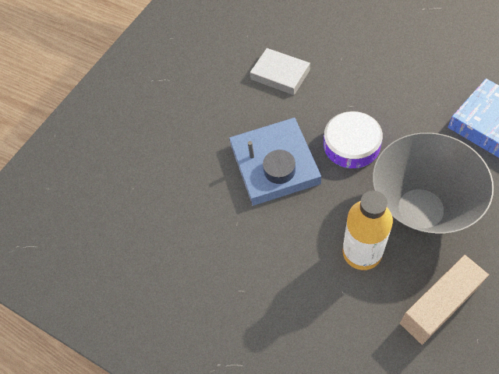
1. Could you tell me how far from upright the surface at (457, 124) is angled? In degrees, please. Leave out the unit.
1
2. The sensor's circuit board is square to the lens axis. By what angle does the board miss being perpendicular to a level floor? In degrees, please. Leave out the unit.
60
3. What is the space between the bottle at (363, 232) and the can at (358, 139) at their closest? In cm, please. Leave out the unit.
10
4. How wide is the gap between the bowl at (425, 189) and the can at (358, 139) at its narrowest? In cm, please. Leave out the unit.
4
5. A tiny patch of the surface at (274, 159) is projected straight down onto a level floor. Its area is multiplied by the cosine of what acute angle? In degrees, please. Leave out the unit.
0
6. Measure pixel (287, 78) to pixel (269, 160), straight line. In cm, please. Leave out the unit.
18
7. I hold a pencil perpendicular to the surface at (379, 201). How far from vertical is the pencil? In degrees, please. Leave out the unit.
0
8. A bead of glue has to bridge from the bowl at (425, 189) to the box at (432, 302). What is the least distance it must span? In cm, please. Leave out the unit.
3
